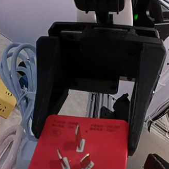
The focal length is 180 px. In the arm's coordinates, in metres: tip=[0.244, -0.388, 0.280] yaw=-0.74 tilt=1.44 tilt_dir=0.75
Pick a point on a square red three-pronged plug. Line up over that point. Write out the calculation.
Square red three-pronged plug: pixel (76, 163)
Spot straight below the gripper: (69, 167)
Offset right in the image ≈ 0.004 m
Offset up in the image ≈ 0.003 m
Image right, in the arm's axes = (cos(yaw), sin(yaw)) = (cos(-0.74), sin(-0.74)) = (0.738, -0.674)
Image up, in the arm's axes = (-sin(yaw), cos(yaw)) = (0.674, 0.738)
Move = offset right × image right + offset up × image up = 0.004 × (0.738, -0.674) + 0.003 × (0.674, 0.738) = (0.005, 0.000) m
New position = tip + move = (0.244, -0.388) + (0.005, 0.000) = (0.249, -0.388) m
Distance to move = √(0.005² + 0.000²) = 0.005 m
Already lined up (within 0.02 m)? 0.005 < 0.02, so yes
